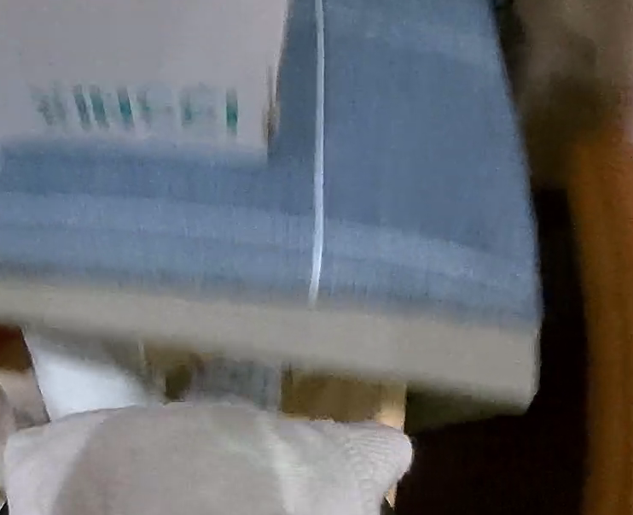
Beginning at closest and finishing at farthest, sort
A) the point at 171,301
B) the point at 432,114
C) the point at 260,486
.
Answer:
the point at 260,486 → the point at 171,301 → the point at 432,114

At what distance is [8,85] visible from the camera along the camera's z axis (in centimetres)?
13.7

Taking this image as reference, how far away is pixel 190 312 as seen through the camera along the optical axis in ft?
0.555

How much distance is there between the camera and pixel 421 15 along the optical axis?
268 mm

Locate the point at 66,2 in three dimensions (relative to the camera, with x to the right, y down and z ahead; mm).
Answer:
(-57, -67, 110)

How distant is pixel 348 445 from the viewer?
0.102 metres

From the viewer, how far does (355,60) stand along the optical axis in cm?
23.9

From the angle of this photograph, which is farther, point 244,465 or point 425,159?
point 425,159

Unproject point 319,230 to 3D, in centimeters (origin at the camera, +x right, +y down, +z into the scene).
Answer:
(0.1, -1.0, 19.1)

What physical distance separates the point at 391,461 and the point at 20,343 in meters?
0.269

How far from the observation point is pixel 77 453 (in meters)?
0.085

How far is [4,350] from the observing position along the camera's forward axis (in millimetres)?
275

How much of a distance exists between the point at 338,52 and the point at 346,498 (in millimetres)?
205

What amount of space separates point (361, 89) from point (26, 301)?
165mm

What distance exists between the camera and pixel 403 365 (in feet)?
0.589

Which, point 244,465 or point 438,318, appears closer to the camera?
point 244,465

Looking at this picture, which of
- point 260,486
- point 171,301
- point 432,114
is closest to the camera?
point 260,486

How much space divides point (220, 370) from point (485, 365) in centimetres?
15.7

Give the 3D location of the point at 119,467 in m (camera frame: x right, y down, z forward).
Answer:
(-0.035, 0.038, 0.085)

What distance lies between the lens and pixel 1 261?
0.524ft

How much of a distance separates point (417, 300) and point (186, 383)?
162 mm

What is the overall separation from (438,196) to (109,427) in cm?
15.9
